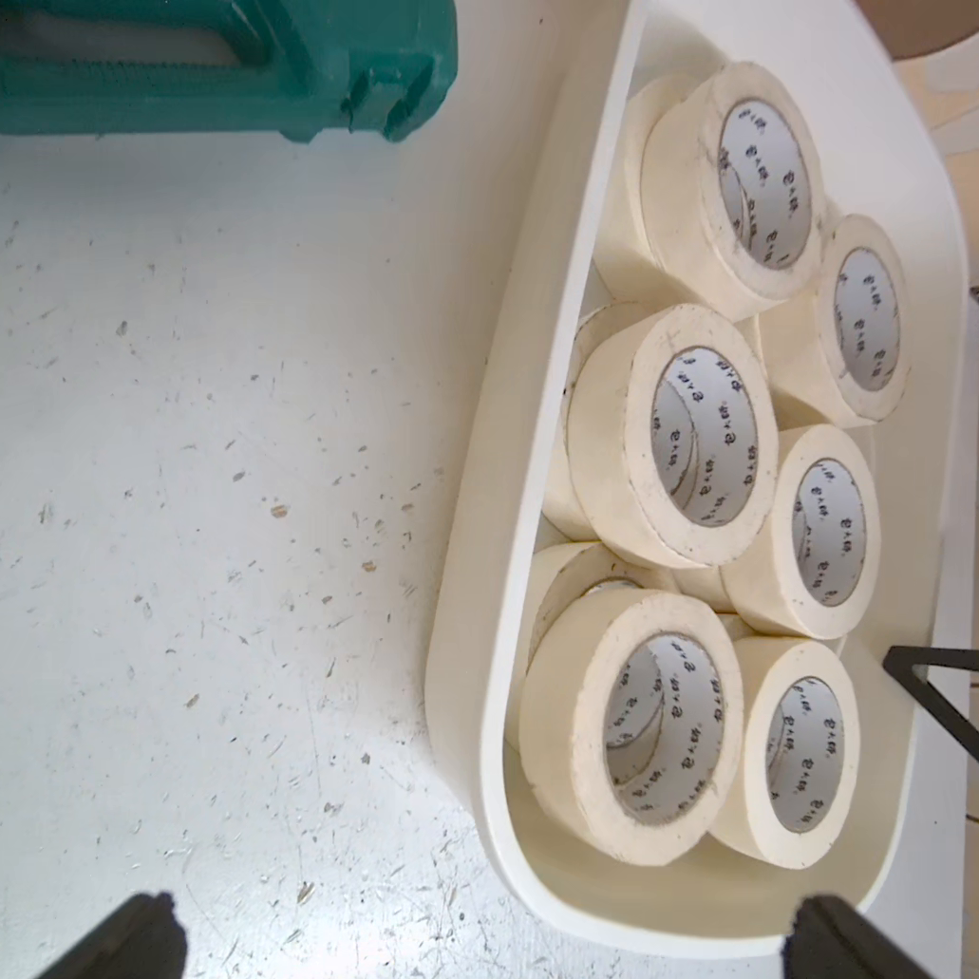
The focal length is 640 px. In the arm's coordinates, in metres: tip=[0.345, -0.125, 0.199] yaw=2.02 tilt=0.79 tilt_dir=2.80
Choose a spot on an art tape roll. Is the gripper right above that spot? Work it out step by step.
Art tape roll: pixel (632, 694)
Spot straight below the gripper: (209, 731)
Offset right in the image ≈ 0.170 m
Offset up in the image ≈ 0.006 m
Image right, in the arm's axes = (cos(yaw), sin(yaw)) = (cos(2.02), sin(2.02)) = (-0.434, 0.901)
Image up, in the arm's axes = (-sin(yaw), cos(yaw)) = (-0.901, -0.434)
Move = offset right · image right + offset up · image up = 0.170 · (-0.434, 0.901) + 0.006 · (-0.901, -0.434) = (-0.079, 0.151) m
New position = tip + move = (0.345, -0.125) + (-0.079, 0.151) = (0.266, 0.026) m
Length of the move = √((-0.079)² + 0.151²) = 0.170 m
Lined up (within 0.02 m)? 0.170 ≥ 0.02, so no
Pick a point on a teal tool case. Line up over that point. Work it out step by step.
Teal tool case: pixel (353, 65)
Spot straight below the gripper: (209, 731)
Offset right in the image ≈ 0.034 m
Offset up in the image ≈ 0.229 m
Image right, in the arm's axes = (cos(yaw), sin(yaw)) = (cos(2.02), sin(2.02)) = (-0.434, 0.901)
Image up, in the arm's axes = (-sin(yaw), cos(yaw)) = (-0.901, -0.434)
Move = offset right · image right + offset up · image up = 0.034 · (-0.434, 0.901) + 0.229 · (-0.901, -0.434) = (-0.221, -0.069) m
New position = tip + move = (0.345, -0.125) + (-0.221, -0.069) = (0.124, -0.194) m
Length of the move = √((-0.221)² + (-0.069)²) = 0.232 m
Lined up already (within 0.02 m)? 0.232 ≥ 0.02, so no
